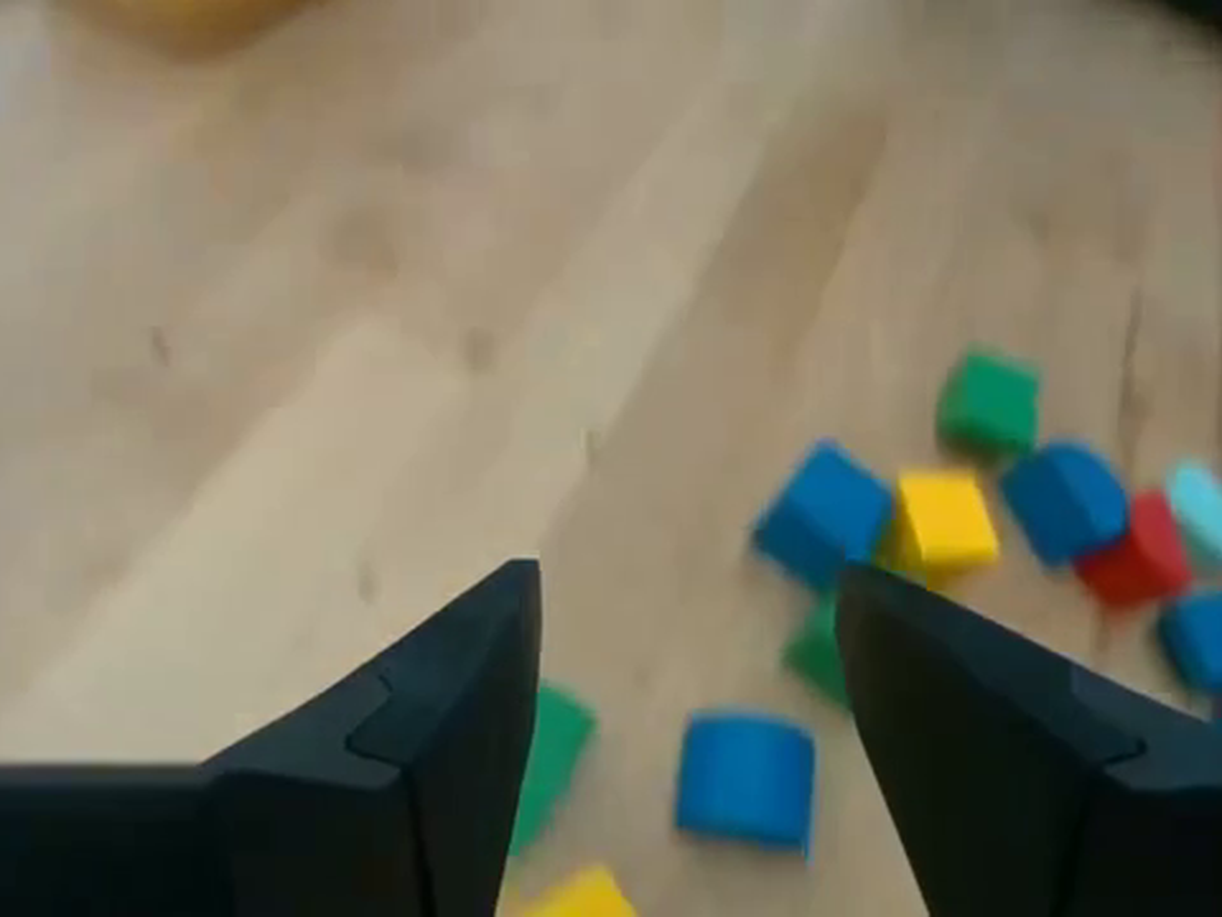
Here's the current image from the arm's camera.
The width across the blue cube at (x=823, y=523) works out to three centimetres.
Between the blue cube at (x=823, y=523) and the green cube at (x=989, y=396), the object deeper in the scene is the green cube.
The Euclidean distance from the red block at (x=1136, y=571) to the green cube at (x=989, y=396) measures eight centimetres.
